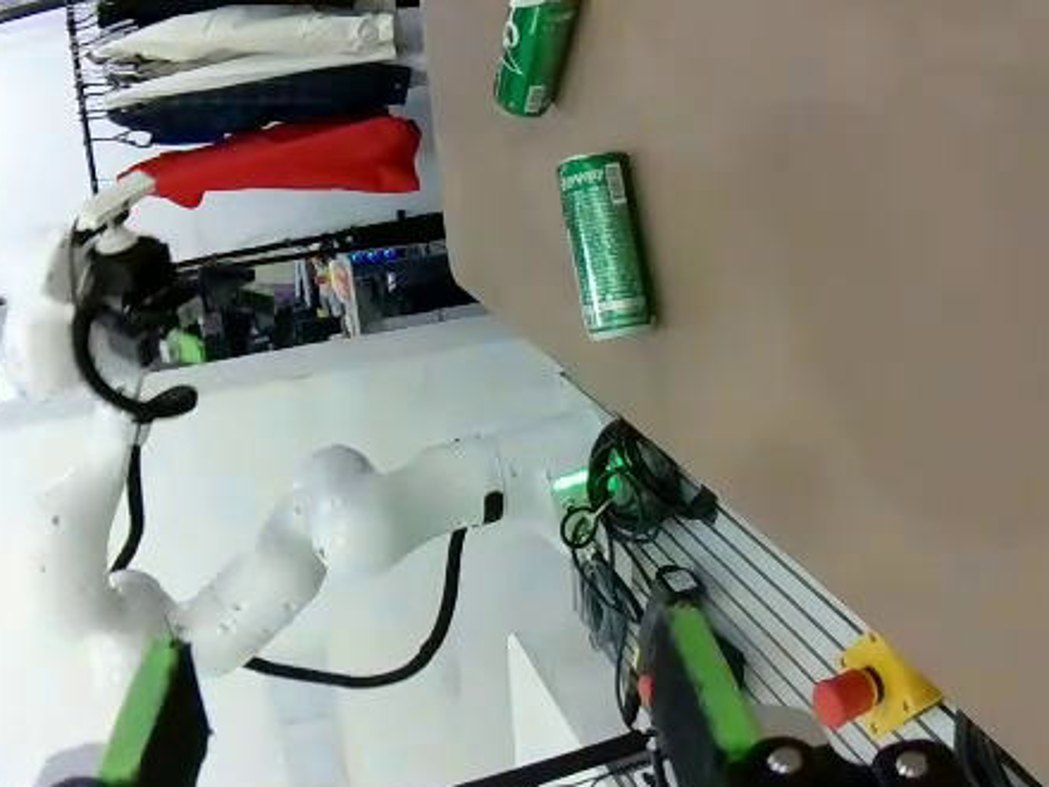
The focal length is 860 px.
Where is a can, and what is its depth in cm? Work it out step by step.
Position in the image: (535, 36)
Edge pixels: (504, 31), (570, 44)
Span in pixels = √((570 - 504)² + (44 - 31)²) = 67 px
True span ≈ 5.3 cm
Distance = focal length × true span / span in pixels = 860 × 5.3 / 67 = 68.0 cm
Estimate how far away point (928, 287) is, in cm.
34.6
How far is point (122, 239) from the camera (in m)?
0.756
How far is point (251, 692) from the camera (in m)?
2.399
